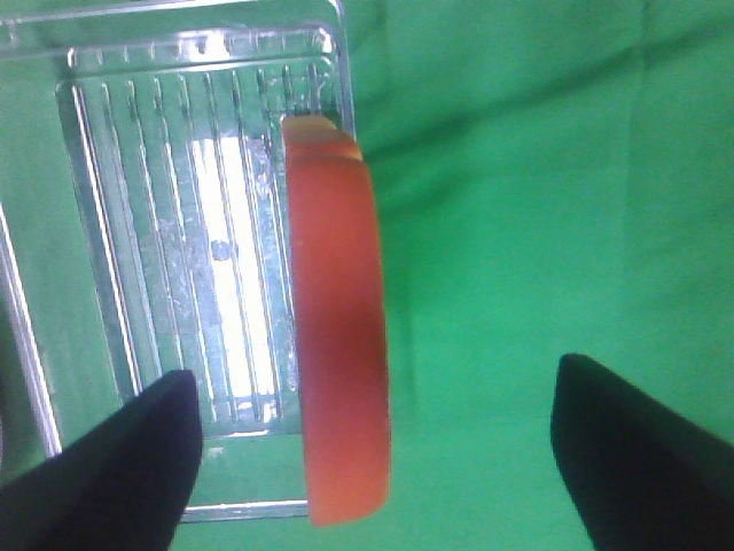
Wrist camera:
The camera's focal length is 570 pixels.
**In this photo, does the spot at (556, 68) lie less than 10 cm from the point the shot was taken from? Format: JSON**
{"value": false}

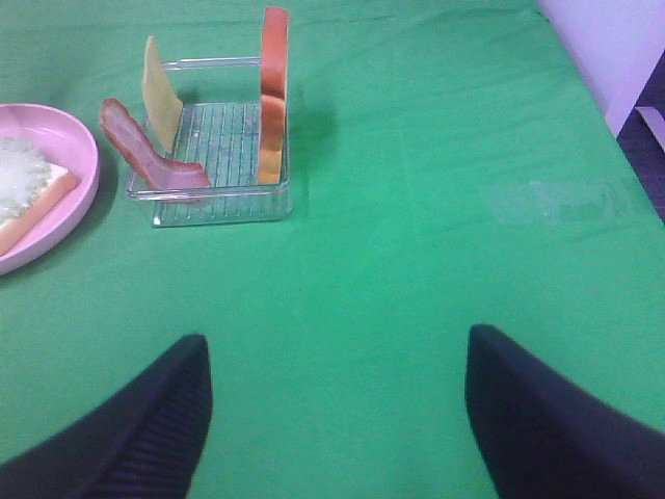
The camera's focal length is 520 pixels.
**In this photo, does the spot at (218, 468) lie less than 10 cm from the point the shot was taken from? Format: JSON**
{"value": false}

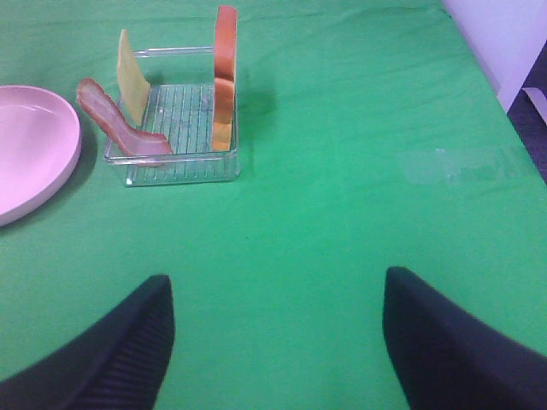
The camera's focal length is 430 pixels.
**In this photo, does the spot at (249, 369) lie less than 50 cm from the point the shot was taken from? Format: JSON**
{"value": true}

